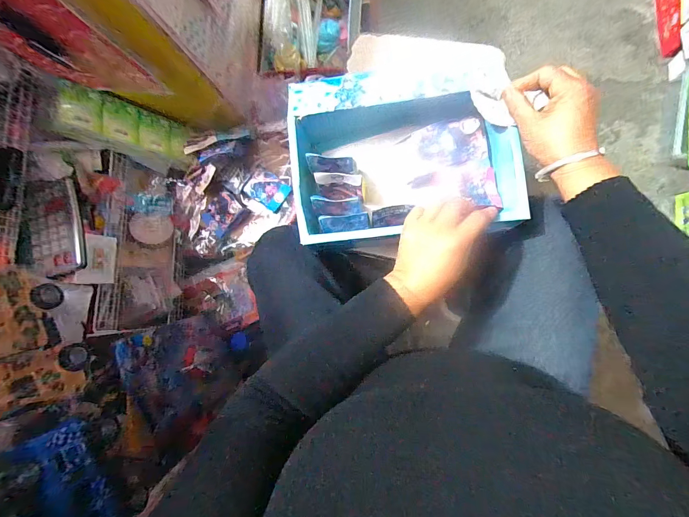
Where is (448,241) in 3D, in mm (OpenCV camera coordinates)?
(110, -18, 334)

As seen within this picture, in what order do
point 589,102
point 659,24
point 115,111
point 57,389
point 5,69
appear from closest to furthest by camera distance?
point 589,102 → point 57,389 → point 5,69 → point 115,111 → point 659,24

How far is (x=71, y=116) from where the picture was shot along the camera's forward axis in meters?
0.492

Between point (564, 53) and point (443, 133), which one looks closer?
point (443, 133)

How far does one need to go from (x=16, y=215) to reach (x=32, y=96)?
0.568ft

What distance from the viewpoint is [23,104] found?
0.441m

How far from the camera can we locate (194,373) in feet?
1.728

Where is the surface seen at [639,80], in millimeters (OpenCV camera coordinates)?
(774, -468, 832)

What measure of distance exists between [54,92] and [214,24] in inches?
9.99

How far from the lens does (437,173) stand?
43.2 cm

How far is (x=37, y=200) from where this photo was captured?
0.459 meters

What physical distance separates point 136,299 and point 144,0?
0.470 metres

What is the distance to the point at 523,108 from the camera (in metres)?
0.342

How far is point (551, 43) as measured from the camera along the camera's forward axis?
33.85 inches

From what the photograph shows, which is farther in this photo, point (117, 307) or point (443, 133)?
point (117, 307)

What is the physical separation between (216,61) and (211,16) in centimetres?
5.8

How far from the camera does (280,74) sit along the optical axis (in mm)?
648

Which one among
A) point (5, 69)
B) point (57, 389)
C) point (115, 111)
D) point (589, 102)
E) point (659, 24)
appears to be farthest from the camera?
point (659, 24)

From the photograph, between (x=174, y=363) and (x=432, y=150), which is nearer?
(x=432, y=150)

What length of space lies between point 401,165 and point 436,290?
20.6cm

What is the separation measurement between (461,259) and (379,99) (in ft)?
0.736

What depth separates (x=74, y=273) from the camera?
0.462m

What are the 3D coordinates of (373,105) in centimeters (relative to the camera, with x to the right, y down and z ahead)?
(3.7, -19.3, 40.0)
